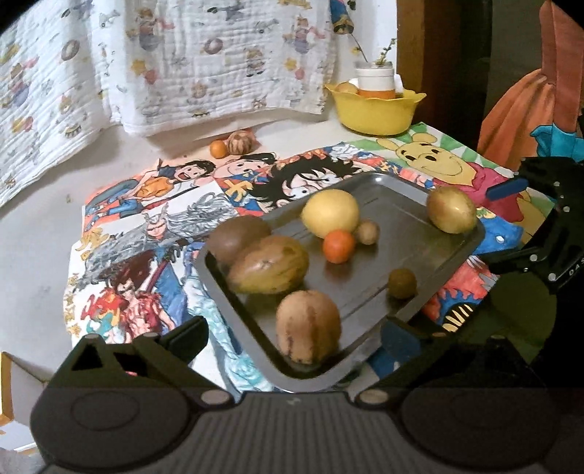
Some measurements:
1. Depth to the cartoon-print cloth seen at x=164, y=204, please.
38.1 centimetres from the camera.
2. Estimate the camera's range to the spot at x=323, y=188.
Its depth is about 36.0 centimetres.
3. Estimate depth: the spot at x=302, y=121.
Roughly 58.4 centimetres.
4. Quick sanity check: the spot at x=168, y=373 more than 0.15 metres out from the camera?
nope
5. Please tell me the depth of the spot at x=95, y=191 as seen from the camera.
The depth is 42.1 centimetres.
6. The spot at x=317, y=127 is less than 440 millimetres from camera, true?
nope
